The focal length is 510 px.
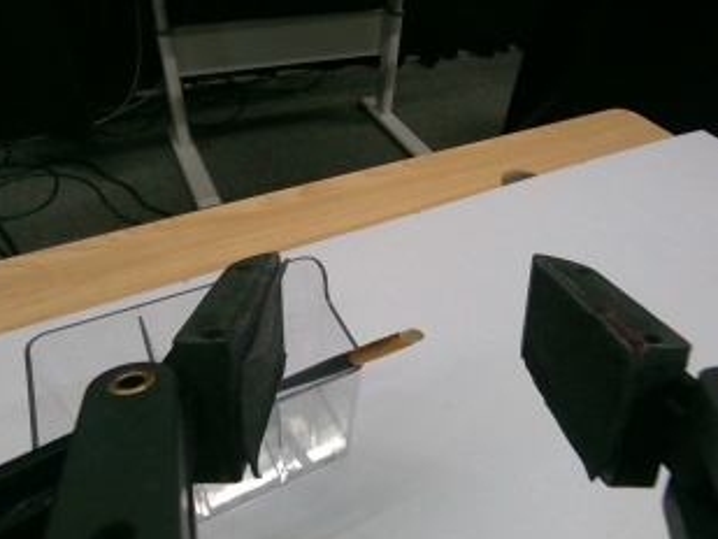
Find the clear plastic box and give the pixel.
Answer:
(312, 393)

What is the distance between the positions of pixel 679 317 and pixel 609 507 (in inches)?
6.93

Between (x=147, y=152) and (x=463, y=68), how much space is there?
1.460 metres

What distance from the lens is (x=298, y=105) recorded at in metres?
1.954

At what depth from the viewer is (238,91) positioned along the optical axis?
199.8 centimetres

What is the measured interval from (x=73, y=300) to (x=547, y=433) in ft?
1.127

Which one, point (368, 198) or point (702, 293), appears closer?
point (702, 293)

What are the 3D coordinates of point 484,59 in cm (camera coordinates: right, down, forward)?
(60.2, -101.2, 242.3)

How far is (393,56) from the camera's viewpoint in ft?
5.692

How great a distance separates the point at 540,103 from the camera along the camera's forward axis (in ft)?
4.935

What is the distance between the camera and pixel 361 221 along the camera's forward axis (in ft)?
1.515

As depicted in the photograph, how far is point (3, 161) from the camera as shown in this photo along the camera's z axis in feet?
5.191

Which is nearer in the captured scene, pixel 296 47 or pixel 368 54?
pixel 296 47

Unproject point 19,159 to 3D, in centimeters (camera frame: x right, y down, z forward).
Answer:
(-109.0, -35.5, 160.2)

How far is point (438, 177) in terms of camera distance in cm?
52.0

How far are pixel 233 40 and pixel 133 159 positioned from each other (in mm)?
505

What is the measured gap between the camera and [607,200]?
47.6 cm

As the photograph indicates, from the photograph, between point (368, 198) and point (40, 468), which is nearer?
point (40, 468)
